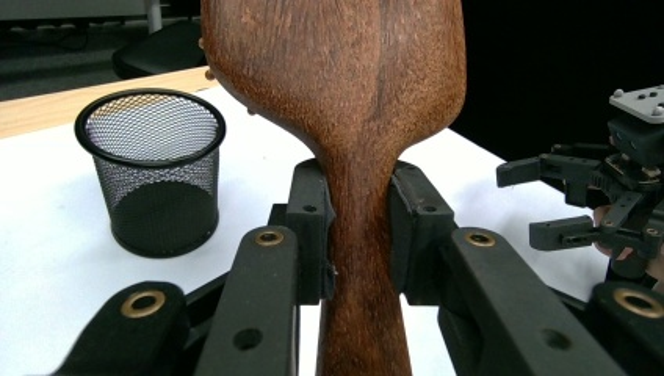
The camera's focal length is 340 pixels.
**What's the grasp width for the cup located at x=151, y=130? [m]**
approx. 0.083 m

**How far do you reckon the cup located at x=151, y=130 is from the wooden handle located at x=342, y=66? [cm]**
approx. 21.7 cm

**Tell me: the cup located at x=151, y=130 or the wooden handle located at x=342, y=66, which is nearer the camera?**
the wooden handle

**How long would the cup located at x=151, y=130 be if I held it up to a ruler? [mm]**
approx. 127 mm

